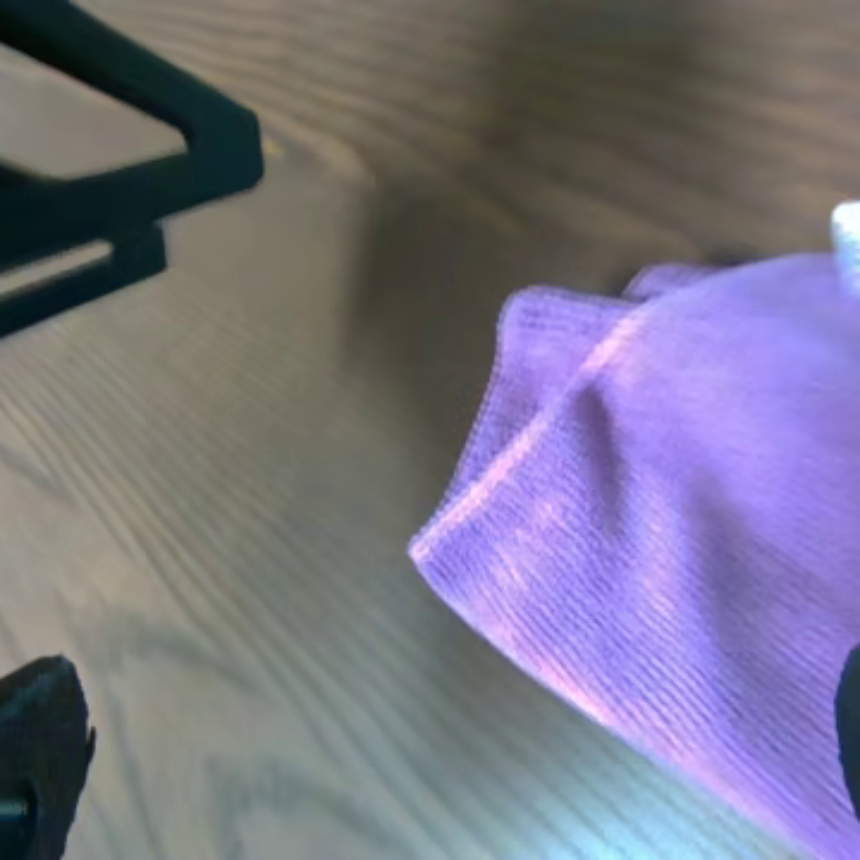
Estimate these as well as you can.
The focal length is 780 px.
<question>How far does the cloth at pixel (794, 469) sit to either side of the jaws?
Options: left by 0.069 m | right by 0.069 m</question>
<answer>right by 0.069 m</answer>
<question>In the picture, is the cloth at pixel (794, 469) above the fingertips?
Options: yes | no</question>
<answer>yes</answer>
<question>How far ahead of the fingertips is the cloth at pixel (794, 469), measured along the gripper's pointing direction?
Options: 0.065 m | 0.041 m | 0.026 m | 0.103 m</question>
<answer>0.065 m</answer>
